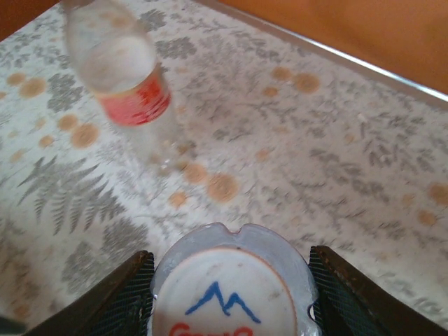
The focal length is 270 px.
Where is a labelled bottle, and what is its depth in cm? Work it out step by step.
Location: (110, 48)
Edges: (96, 98), (158, 60)
Size in the image = √((158 - 96)² + (98 - 60)²) = 73 px
True size ≈ 5.7 cm
Distance = focal length × true size / size in the image = 270 × 5.7 / 73 = 21.1 cm
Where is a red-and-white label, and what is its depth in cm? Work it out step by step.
Location: (136, 106)
Edges: (107, 114), (167, 87)
Size in the image = √((167 - 107)² + (114 - 87)²) = 66 px
True size ≈ 5.6 cm
Distance = focal length × true size / size in the image = 270 × 5.6 / 66 = 22.9 cm
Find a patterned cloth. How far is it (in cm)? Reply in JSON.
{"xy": [334, 157], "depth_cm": 34.4}
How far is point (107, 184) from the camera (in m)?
0.35
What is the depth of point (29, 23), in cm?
51.2
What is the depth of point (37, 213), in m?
0.34
